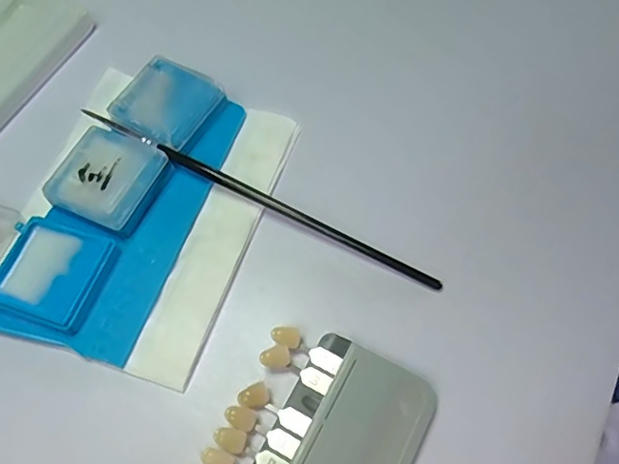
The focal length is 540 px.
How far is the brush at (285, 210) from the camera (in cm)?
23.7
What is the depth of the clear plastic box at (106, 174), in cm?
23.9
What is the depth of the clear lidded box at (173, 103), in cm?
25.8
